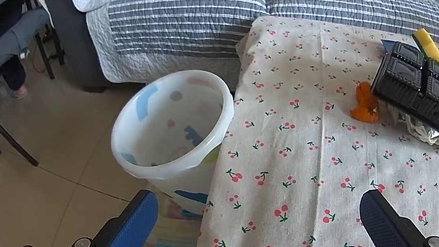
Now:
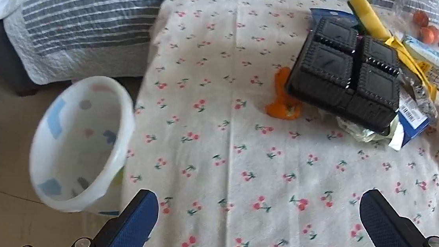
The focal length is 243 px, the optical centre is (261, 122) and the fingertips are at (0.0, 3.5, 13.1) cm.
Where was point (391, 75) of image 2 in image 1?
out of view
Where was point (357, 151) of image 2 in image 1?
[422, 153]
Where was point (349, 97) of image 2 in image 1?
[419, 99]
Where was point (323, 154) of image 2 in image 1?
[396, 152]
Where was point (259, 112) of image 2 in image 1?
[344, 114]
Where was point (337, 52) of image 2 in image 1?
[409, 66]
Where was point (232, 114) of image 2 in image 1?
[323, 113]
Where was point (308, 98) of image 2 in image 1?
[388, 100]
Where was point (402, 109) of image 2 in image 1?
out of view
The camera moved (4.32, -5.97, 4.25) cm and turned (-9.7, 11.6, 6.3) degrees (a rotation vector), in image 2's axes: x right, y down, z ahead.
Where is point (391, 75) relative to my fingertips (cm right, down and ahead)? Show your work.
Same point in image 1: out of view, so can't triangulate
Estimated depth ≈ 21.6 cm
Right of the camera ≈ 13.1 cm
Down from the camera ≈ -4.8 cm
From the fingertips = (right, down, depth) - fingertips = (13.1, -4.8, 21.6) - (0.0, 3.5, 13.1) = (13.1, -8.3, 8.5) cm
Is that point where the fingertips would close? no
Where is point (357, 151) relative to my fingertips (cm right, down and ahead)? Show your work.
Same point in image 1: (422, 153)
Lens distortion: significant, but it mostly cancels in the depth
Without the rotation = (422, 153) rotated by (9.7, -11.6, -6.3) degrees = (359, 97)
Disparity in y = 97 - 151 = -54 px
Pixels from centre = 97 - 122 = -25 px
Depth = (focal length × move down - pixels from centre × move ahead) / disparity = (243 × (-5.97) - (-25) × 4.25) / (-54) = (-1450.71 - (-106.25)) / (-54) = -1344.46 / (-54) = 24.9 cm
Right of the camera ≈ 10.4 cm
Down from the camera ≈ 3.1 cm
From the fingertips = (right, down, depth) - fingertips = (10.4, 3.1, 24.9) - (0.0, 3.5, 13.1) = (10.4, -0.4, 11.8) cm
Is that point where the fingertips would close? no
